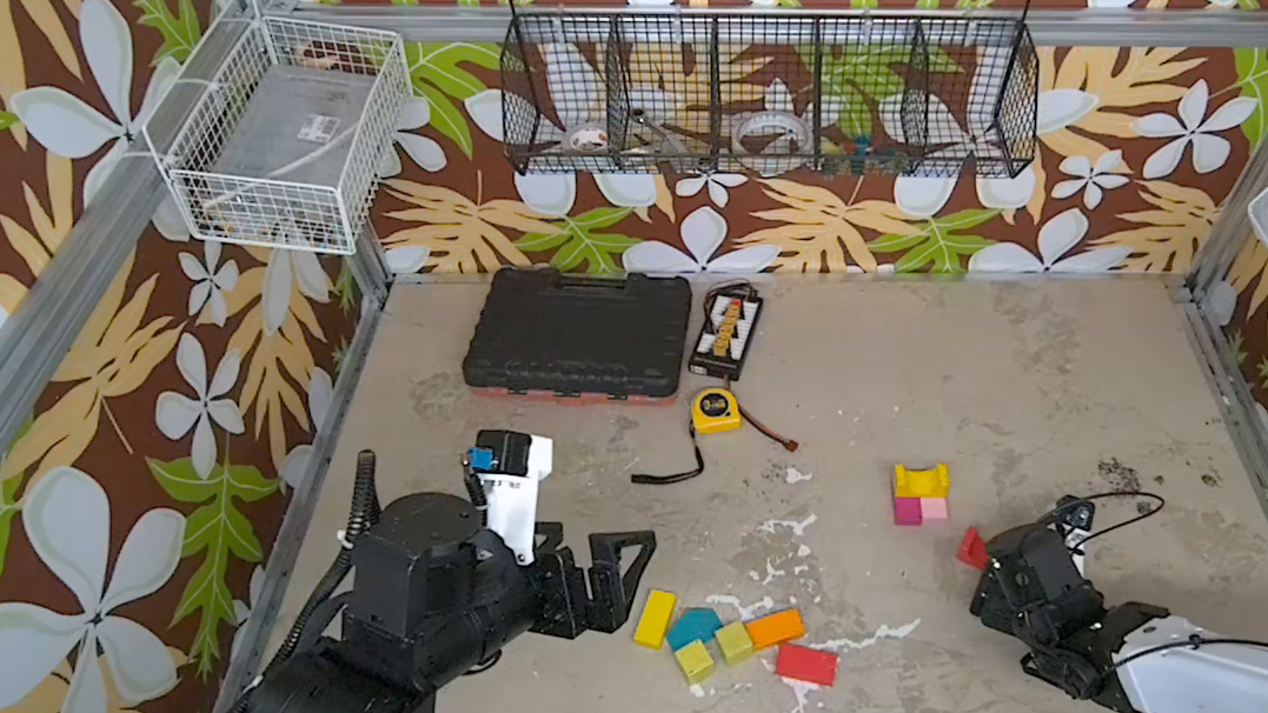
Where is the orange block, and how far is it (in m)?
(787, 625), 0.906 m
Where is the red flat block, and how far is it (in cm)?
(791, 662), 88.8 cm
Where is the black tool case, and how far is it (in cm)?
(571, 346), 110.1 cm
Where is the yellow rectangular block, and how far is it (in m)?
(658, 615), 0.906 m
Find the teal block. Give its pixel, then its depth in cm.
(694, 624), 88.2 cm
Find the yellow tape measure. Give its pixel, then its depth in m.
(718, 411), 1.055 m
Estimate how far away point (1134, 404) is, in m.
1.097
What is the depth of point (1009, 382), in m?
1.117
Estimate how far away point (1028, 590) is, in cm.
72.8
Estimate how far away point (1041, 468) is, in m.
1.038
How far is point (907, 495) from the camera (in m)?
0.983
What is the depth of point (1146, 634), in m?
0.638
